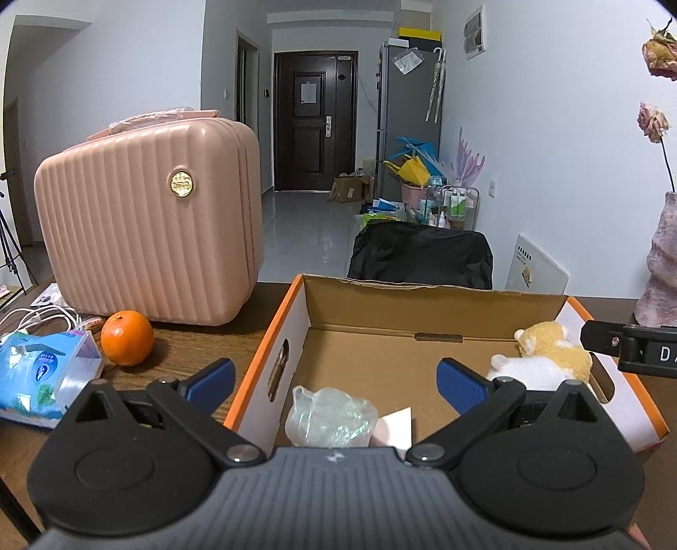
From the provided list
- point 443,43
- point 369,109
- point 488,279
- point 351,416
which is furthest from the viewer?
point 369,109

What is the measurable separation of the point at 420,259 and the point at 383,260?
13.4 cm

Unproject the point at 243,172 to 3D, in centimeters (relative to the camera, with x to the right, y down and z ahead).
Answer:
(-9.9, -11.7, 31.1)

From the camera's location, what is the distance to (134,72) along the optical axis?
1.824 meters

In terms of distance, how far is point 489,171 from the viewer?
1.566 metres

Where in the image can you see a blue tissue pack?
(42, 377)

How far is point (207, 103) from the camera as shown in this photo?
2.146 metres

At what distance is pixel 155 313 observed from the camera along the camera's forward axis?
0.333m

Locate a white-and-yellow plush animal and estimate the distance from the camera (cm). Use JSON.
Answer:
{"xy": [546, 358], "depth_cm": 24.2}

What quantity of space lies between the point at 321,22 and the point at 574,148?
4.015m

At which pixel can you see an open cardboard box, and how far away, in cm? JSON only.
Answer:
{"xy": [436, 311], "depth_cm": 33.8}

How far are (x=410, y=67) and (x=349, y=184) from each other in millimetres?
1857

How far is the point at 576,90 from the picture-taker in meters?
0.706

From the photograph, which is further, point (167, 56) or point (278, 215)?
point (278, 215)

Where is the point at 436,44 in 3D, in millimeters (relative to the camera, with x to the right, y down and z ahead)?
(883, -2133, 2124)

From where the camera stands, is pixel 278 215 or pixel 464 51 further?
pixel 278 215

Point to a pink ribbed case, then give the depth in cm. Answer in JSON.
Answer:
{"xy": [148, 216], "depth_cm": 27.7}

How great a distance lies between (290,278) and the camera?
2.184m

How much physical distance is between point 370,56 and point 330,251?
10.001ft

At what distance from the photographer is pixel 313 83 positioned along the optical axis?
3.785 m

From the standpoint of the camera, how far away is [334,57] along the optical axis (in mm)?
3575
